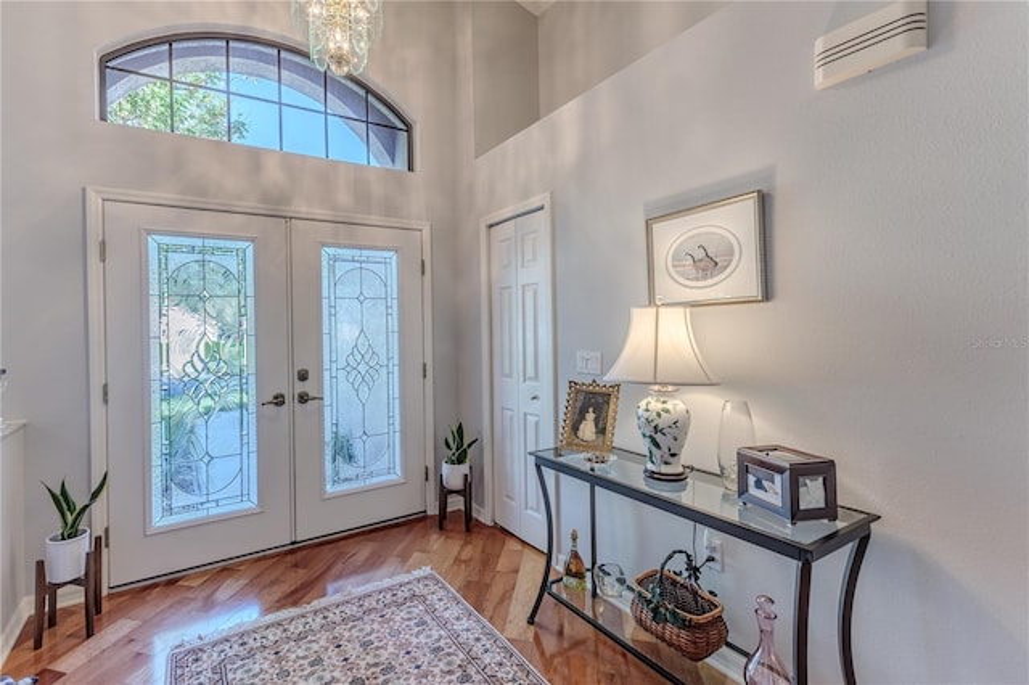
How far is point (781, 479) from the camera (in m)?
1.426
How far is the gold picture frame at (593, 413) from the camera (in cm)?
223.0
